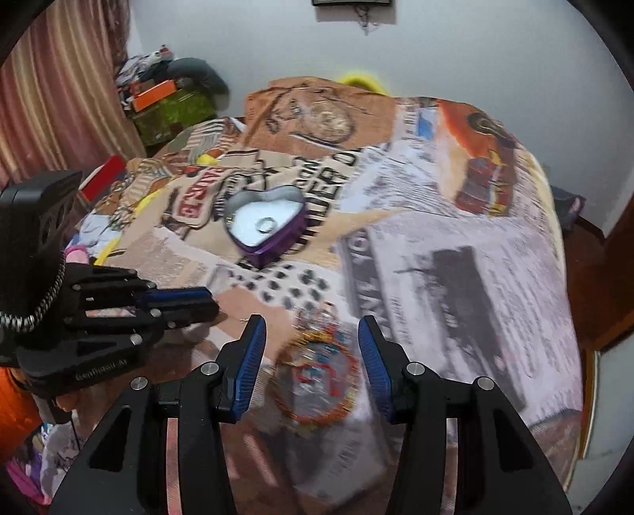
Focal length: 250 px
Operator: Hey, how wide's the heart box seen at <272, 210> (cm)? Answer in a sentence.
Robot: That'd be about 9.3 cm.
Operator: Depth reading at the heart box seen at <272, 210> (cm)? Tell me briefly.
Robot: Roughly 27.8 cm.
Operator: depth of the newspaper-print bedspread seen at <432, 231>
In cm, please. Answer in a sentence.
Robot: The depth is 22.0 cm.
